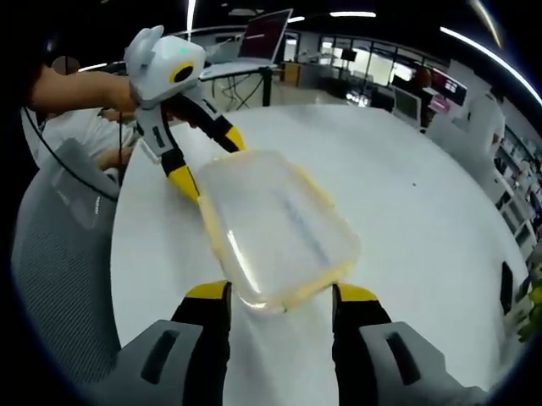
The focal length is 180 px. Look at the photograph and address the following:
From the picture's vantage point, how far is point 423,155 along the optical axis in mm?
445

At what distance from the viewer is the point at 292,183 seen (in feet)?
0.70

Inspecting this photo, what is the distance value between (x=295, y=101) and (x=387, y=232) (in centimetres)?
341.6

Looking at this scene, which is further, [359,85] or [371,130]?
[359,85]

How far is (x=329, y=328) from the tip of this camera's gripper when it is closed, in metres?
0.08

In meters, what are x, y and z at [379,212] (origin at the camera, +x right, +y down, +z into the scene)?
(0.162, 0.011, 0.255)

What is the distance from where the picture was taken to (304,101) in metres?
3.09

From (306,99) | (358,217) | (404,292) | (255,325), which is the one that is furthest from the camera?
(306,99)

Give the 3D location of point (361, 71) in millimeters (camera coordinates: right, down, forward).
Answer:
(2129, -3467, 3284)

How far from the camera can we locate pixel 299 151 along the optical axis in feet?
1.16

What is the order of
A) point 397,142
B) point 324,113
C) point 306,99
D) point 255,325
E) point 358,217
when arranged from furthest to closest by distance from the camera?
point 306,99 > point 324,113 > point 397,142 > point 358,217 > point 255,325

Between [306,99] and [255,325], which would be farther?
[306,99]

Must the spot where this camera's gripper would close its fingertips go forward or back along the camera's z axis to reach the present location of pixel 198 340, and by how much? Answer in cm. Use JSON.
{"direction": "back", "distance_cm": 8.0}

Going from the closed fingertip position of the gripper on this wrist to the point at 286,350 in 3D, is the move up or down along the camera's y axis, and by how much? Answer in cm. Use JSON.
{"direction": "down", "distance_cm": 8.4}

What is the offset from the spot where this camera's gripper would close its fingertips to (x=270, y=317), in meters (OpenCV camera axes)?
(-0.019, 0.056, 0.026)

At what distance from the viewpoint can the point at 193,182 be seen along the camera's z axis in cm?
17.1

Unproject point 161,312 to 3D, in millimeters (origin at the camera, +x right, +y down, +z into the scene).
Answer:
(-129, 118, 140)

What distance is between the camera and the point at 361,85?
11.461 feet

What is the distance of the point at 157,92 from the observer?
11.4 cm

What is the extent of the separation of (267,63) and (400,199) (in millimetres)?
575

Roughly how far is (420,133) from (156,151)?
1.02m

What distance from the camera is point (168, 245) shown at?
0.20 metres

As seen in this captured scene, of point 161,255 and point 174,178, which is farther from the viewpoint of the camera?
point 161,255

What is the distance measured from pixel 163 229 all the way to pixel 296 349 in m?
0.22

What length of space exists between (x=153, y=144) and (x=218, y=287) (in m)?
0.15

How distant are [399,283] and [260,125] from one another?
1.477 ft

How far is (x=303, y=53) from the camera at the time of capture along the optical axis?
147.91 inches
